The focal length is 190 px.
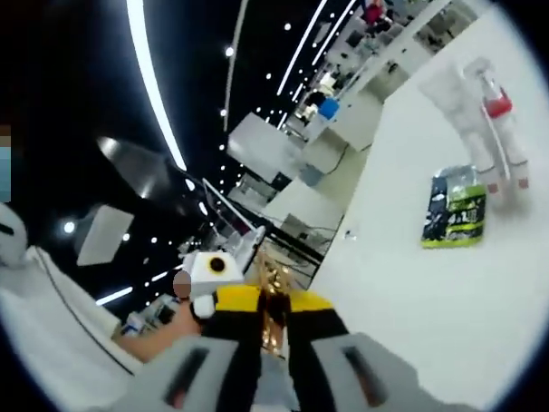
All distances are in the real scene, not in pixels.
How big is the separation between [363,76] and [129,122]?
11.542ft

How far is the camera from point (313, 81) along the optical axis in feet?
15.515

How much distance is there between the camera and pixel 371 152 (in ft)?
2.072

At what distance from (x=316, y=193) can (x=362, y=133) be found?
134.3cm

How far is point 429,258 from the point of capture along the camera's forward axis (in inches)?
8.04

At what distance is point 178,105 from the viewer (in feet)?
8.254

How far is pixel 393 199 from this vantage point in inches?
14.73

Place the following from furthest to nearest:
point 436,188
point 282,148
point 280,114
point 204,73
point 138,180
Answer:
point 280,114, point 282,148, point 204,73, point 138,180, point 436,188

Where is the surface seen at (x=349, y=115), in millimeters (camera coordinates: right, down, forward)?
(1088, -1316, 2393)

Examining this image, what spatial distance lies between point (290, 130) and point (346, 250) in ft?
16.829

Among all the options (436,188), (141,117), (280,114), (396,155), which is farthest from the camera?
(280,114)

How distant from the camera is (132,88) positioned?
4.661 feet

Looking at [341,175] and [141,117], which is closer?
[141,117]

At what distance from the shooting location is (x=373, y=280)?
0.964 feet

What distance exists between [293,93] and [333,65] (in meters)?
1.540

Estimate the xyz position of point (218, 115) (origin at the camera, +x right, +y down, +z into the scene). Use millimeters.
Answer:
(-1246, -2019, 3782)

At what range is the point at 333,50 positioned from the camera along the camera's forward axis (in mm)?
3941

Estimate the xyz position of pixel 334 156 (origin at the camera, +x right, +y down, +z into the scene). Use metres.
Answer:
(1.216, -1.000, 3.616)

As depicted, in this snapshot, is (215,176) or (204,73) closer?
(204,73)

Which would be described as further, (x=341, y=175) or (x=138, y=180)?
(x=341, y=175)

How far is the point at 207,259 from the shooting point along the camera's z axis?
0.835 ft

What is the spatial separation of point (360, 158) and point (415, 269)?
292.5cm

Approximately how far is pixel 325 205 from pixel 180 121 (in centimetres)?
280.4
